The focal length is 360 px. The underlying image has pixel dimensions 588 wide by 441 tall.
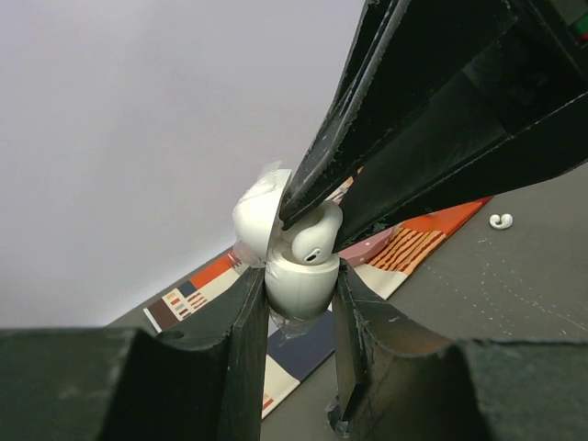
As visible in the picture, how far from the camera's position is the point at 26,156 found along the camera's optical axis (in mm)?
523

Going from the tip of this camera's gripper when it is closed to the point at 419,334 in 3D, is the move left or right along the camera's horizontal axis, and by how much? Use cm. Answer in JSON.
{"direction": "right", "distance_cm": 2.4}

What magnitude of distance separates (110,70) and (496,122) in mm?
623

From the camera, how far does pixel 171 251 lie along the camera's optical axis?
0.672 metres

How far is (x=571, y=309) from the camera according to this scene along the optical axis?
341mm

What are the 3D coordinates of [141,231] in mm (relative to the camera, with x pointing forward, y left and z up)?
(635, 280, -18)

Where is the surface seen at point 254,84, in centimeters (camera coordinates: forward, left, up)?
(70.0, 8.7, 26.8)

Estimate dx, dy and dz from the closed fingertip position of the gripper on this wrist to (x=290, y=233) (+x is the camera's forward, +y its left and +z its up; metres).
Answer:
(-0.033, 0.003, 0.015)

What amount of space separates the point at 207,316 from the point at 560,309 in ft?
1.257

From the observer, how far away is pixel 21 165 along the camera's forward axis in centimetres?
52.2

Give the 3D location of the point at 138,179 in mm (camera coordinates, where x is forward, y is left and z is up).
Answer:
(616, 277, 72)

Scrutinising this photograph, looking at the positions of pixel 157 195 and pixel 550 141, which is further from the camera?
pixel 157 195

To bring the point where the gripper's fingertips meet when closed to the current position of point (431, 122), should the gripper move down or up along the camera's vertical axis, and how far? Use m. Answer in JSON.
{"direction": "up", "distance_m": 0.049}

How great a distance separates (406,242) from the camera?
513mm

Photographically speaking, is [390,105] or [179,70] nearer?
[390,105]

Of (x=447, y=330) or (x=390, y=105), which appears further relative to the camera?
(x=447, y=330)

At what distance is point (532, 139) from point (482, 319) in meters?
0.333

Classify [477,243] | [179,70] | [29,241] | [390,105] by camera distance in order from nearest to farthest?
[390,105]
[477,243]
[29,241]
[179,70]

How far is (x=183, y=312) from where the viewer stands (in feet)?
1.819

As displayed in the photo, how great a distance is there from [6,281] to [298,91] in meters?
0.614

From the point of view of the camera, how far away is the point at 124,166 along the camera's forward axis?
0.600 meters

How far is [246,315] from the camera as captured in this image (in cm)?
8.8

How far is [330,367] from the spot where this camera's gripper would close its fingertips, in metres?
0.268

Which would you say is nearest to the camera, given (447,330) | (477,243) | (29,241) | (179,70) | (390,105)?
(390,105)

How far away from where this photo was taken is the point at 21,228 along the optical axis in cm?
53.6

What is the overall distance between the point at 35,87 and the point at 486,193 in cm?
62.8

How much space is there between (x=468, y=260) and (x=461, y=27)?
0.428 meters
